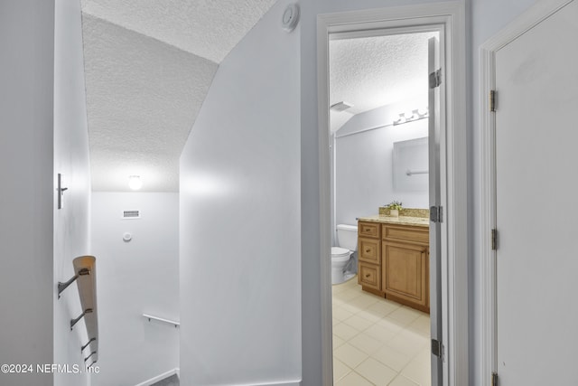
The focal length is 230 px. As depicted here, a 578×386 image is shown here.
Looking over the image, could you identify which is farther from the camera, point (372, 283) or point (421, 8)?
point (372, 283)

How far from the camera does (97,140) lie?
2.27 metres

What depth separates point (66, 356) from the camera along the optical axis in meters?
0.93

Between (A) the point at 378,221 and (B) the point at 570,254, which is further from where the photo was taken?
(A) the point at 378,221

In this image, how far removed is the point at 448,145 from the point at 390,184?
2.27m

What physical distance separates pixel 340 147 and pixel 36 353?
3.94 m

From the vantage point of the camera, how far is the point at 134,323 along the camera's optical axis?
3320 millimetres

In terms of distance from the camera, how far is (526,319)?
93cm

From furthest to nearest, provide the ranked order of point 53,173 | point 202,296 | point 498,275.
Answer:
point 202,296, point 498,275, point 53,173

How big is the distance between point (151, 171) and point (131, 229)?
102 cm

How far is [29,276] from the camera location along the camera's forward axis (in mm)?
708

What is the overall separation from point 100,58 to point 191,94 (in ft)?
2.05

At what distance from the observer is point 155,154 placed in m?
2.65

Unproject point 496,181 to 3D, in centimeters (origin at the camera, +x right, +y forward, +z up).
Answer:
(95, 106, 5)

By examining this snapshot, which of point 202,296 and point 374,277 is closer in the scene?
point 202,296

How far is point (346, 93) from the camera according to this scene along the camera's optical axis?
295 cm

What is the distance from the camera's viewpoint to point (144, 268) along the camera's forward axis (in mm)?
3396

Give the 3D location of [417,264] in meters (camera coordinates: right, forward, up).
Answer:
(1.38, 2.49, -0.77)

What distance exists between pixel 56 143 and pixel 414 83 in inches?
124

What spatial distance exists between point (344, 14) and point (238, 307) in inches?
78.1

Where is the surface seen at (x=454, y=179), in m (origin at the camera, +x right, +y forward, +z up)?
(0.84, 1.18, 0.07)

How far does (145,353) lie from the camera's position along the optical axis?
3379mm

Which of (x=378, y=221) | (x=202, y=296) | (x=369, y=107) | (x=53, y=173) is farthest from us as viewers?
(x=369, y=107)
